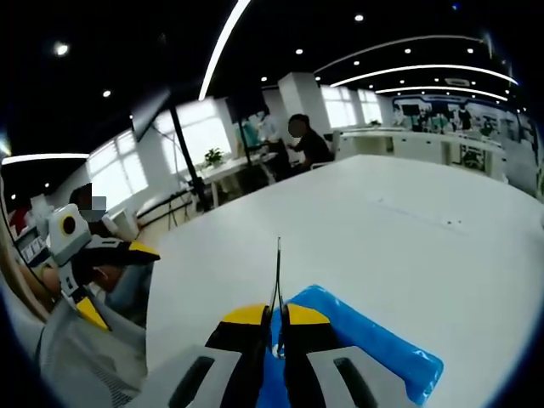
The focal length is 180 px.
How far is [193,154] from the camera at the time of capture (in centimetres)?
365.0

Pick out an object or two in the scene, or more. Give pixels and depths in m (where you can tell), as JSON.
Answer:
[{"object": "tweezers", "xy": [277, 272]}, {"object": "container", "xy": [365, 340], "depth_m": 0.127}]

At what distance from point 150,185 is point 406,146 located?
494.3 cm

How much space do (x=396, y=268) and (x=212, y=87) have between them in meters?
4.618

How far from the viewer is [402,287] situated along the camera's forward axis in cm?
18.8

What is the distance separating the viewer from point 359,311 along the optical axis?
0.606ft

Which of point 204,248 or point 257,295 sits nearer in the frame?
point 257,295

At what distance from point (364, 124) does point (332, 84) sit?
1728 mm

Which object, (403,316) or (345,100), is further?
(345,100)

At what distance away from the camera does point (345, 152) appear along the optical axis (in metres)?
2.700

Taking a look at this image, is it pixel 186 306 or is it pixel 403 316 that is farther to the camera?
pixel 186 306

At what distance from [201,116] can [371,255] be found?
4470 millimetres

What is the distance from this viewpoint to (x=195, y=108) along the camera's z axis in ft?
11.029

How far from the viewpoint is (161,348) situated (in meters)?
0.179

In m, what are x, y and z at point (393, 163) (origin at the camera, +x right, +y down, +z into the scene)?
(0.576, -0.261, 0.698)

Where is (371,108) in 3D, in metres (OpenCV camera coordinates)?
(3.495, -3.962, 4.915)

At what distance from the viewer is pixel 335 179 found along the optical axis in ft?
2.150

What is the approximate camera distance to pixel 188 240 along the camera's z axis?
0.495 metres
